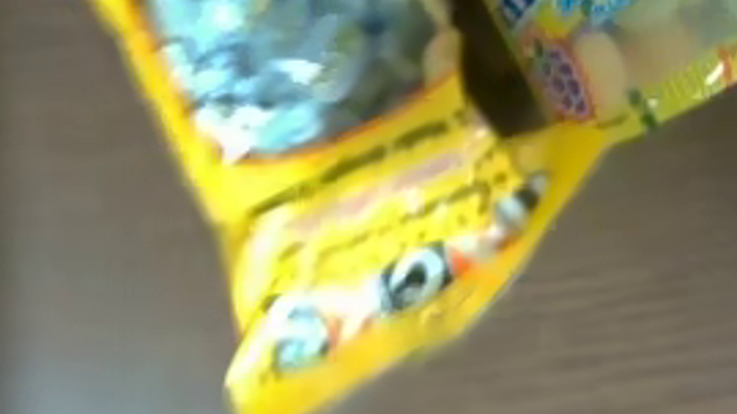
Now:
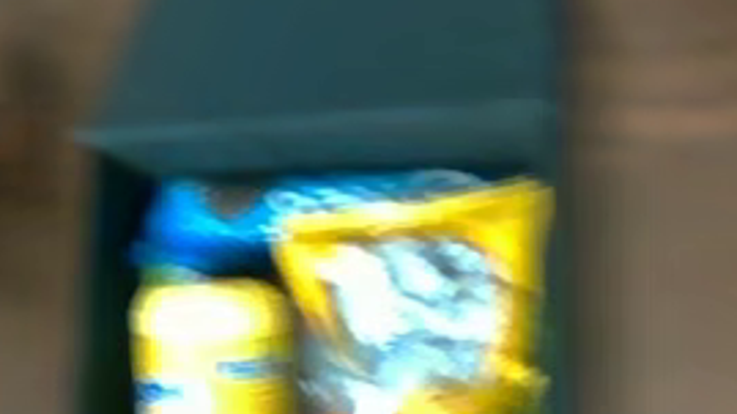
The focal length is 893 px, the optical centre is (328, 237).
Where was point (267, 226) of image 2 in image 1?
out of view
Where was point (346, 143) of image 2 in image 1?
out of view
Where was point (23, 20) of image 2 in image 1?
out of view
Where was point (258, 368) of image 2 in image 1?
out of view
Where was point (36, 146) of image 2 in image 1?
out of view
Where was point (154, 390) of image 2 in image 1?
out of view
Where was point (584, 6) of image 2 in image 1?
out of view
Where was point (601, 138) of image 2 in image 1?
out of view
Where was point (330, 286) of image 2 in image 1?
out of view
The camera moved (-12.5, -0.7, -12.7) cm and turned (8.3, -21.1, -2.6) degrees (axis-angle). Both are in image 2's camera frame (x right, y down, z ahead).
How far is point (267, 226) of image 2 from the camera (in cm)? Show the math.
Same point in image 1: out of view, so can't triangulate
Depth by eye: about 39.1 cm
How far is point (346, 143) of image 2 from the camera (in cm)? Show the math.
Same point in image 1: out of view, so can't triangulate
Depth by eye: about 37.0 cm
